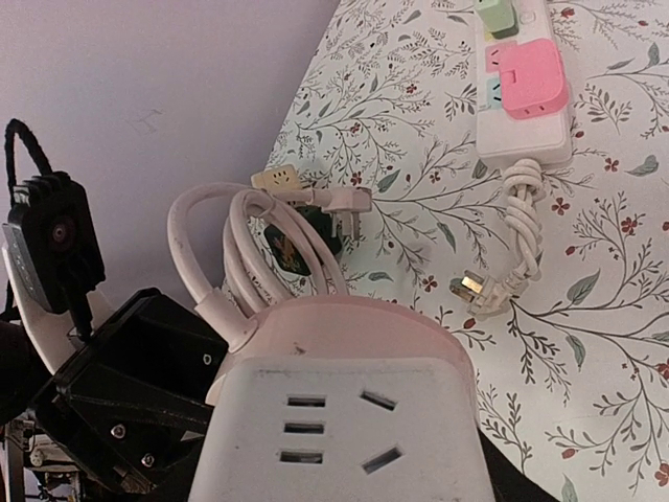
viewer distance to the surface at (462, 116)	323 millimetres
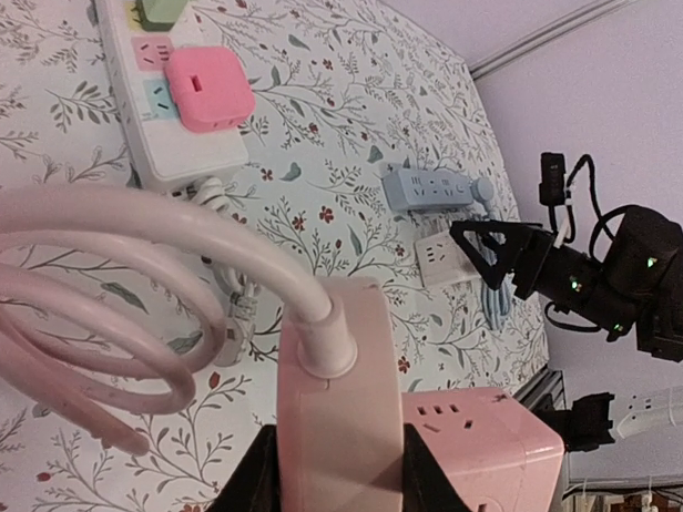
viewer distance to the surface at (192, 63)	229 millimetres
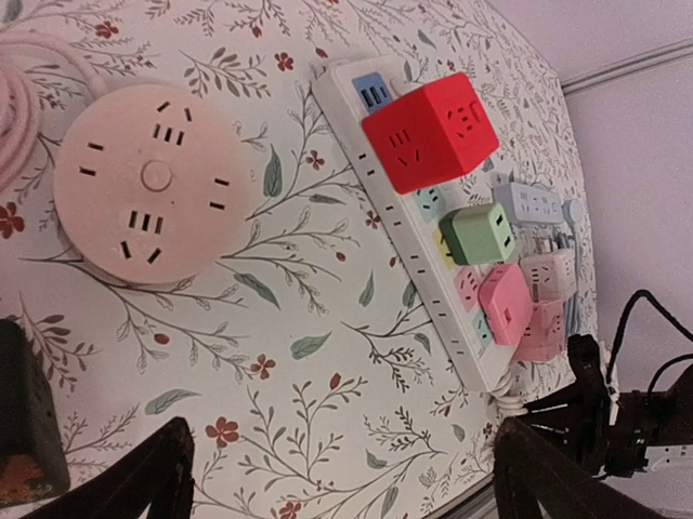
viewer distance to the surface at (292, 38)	249 millimetres
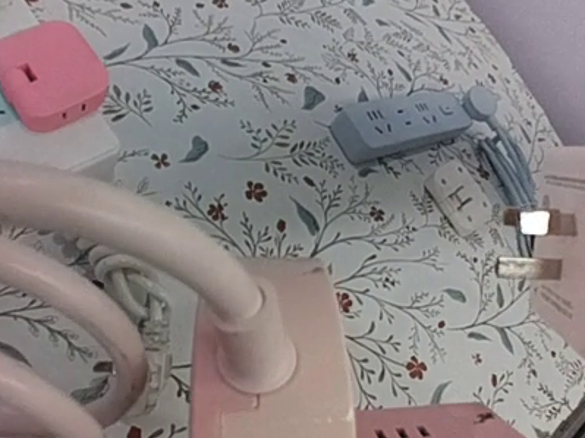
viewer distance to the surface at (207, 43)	390 millimetres
